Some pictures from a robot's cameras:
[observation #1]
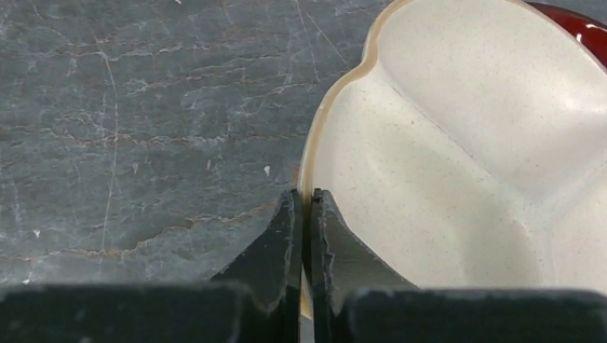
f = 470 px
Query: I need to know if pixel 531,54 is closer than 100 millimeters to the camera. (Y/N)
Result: N
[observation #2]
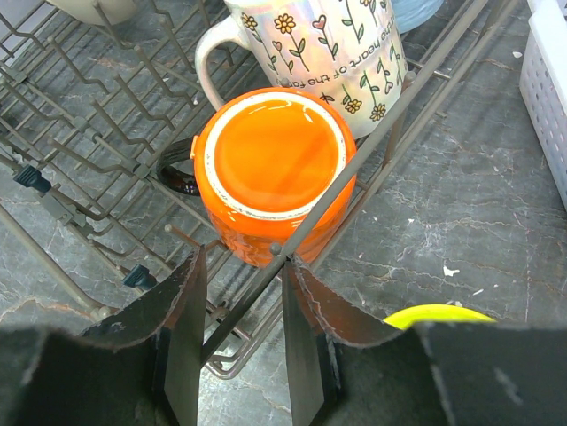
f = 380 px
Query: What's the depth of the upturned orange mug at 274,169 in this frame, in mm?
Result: 195 millimeters
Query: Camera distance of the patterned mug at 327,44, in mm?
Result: 215 millimeters
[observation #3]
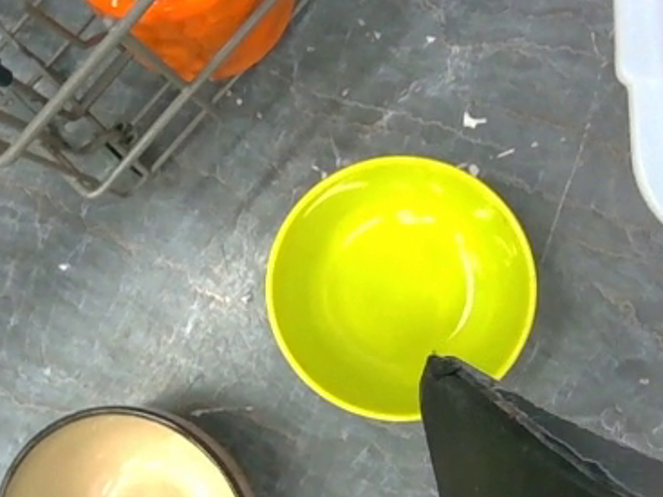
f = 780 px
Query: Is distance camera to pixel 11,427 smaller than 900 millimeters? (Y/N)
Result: Y
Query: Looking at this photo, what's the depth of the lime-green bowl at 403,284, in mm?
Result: 380 millimeters
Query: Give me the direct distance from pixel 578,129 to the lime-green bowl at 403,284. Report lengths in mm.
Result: 109 millimeters
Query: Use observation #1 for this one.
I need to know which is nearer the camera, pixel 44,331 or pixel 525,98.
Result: pixel 44,331
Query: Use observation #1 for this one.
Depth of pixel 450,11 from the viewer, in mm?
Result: 185 millimeters
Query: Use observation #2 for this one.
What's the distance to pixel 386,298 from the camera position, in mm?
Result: 288 millimeters
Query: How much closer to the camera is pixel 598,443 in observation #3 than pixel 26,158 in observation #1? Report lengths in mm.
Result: 148 millimeters
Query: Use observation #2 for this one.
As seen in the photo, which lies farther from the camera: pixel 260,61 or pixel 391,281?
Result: pixel 391,281
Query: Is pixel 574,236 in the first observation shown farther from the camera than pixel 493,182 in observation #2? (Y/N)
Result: N
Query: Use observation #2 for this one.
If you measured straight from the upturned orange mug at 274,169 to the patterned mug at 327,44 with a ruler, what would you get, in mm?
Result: 79 millimeters
